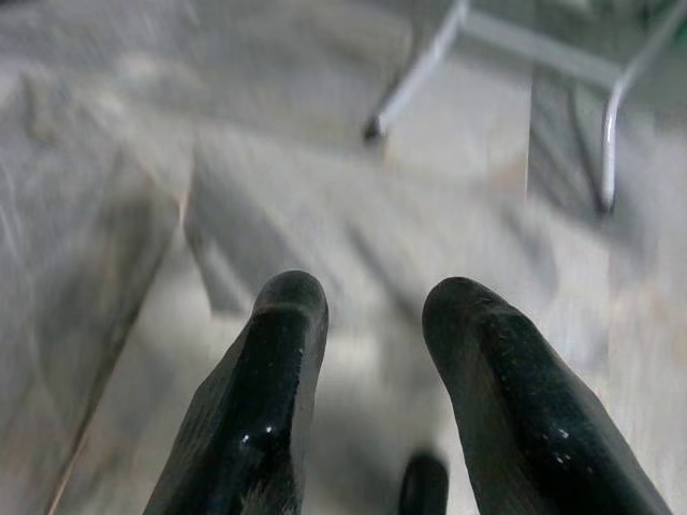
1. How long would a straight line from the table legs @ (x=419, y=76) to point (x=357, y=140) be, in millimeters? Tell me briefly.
Taking depth into account, the table legs @ (x=419, y=76) and point (x=357, y=140) are 152 millimeters apart.
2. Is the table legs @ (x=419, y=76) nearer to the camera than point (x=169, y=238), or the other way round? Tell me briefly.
Weighing point (x=169, y=238) against the table legs @ (x=419, y=76) for camera distance, the nearer is point (x=169, y=238).
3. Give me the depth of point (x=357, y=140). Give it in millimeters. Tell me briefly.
Point (x=357, y=140) has a depth from the camera of 802 millimeters.
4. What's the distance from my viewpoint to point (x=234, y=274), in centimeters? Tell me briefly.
In camera coordinates, point (x=234, y=274) has a depth of 67.3 centimeters.
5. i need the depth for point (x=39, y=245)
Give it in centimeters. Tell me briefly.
Seen from the camera, point (x=39, y=245) lies at a depth of 62.6 centimeters.
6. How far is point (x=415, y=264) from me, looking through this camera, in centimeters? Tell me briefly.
Measured from the camera, point (x=415, y=264) is 74.9 centimeters away.
